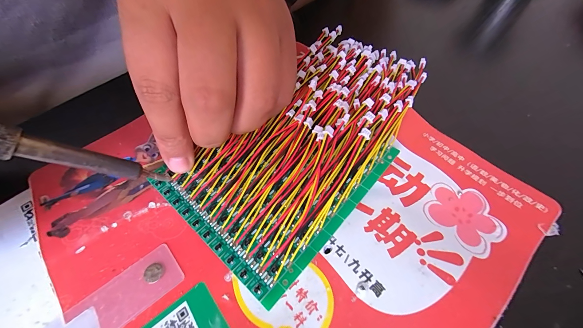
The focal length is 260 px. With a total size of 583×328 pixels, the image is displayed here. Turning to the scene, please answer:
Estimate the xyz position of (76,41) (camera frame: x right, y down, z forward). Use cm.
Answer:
(-16.3, -9.3, 19.6)

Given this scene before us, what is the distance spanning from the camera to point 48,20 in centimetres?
17.5

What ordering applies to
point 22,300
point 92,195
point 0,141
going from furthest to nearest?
point 92,195, point 22,300, point 0,141

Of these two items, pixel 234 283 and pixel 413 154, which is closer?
pixel 234 283

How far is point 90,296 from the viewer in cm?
10.8

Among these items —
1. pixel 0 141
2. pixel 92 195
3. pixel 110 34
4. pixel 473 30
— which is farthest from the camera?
pixel 473 30

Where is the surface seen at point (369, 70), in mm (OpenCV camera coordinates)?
(49, -59, 162)

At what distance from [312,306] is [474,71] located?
13.97 inches

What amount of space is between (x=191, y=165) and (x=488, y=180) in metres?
0.156

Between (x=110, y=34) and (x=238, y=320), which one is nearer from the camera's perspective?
(x=238, y=320)

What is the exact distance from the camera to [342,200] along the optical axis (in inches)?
4.93

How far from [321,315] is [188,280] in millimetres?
58

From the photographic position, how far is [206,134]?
0.115 m

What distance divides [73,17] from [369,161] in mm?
227

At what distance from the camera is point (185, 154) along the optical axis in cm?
13.3

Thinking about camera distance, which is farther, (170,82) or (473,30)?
(473,30)

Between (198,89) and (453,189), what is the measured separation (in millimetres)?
130

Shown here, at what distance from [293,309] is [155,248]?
68 millimetres

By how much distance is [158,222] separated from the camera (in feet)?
0.414

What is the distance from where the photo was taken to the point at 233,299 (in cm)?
10.4

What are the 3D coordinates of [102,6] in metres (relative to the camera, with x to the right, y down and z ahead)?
(-0.139, -0.116, 0.189)

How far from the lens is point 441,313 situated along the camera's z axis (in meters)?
0.097

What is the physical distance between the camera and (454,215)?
123 mm
